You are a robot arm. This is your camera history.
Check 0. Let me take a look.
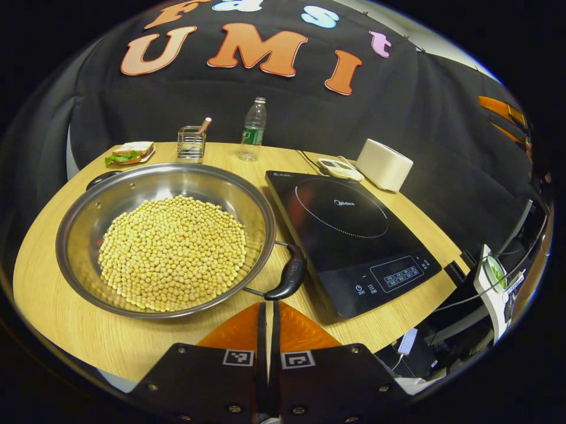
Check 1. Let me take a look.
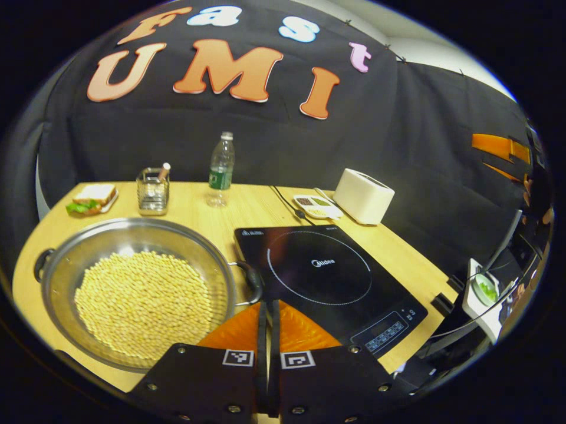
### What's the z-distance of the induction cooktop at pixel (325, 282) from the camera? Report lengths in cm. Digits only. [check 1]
26.7

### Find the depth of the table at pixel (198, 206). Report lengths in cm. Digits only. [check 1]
47.8

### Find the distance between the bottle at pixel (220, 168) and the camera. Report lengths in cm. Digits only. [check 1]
45.7

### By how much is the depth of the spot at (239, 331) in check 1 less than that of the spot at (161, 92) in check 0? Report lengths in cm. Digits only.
39.4

